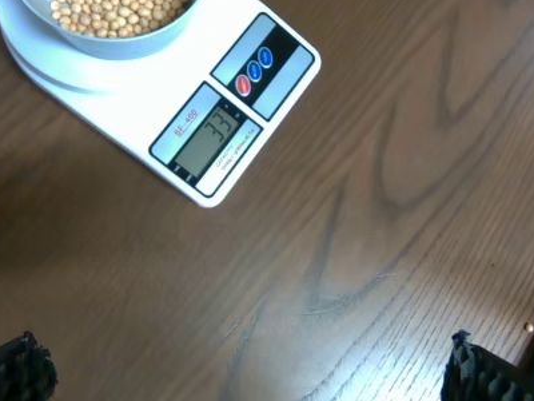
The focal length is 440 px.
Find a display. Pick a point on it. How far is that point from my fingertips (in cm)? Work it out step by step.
Where the fingertips would meet: at (247, 367), depth ~ 9.5 cm
Display: at (216, 128), depth ~ 31.3 cm
Ahead = object depth - fingertip depth = 31.3 - 9.5 = 21.8 cm
Right of the fingertips ~ -2.4 cm
Down from the fingertips ~ -9.5 cm
Distance = sqrt(ahead**2 + right**2 + down**2) = sqrt(21.8**2 + (-2.4)**2 + (-9.5)**2) = 23.9 cm
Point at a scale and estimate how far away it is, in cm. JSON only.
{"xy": [190, 104], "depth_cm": 30.9}
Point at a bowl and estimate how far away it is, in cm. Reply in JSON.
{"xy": [134, 47], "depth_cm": 26.2}
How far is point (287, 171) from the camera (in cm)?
33.5
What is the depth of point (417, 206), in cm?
34.8
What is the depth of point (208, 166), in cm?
30.9
